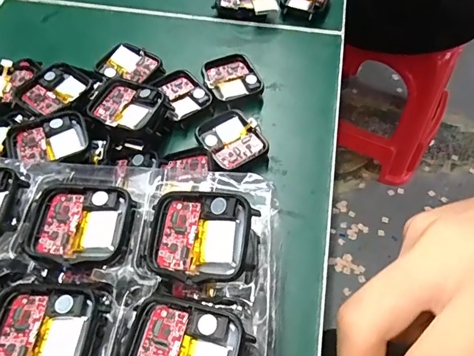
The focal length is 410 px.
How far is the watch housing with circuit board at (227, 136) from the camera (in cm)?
27.1
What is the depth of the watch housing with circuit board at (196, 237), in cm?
17.5
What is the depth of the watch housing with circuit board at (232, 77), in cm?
30.0
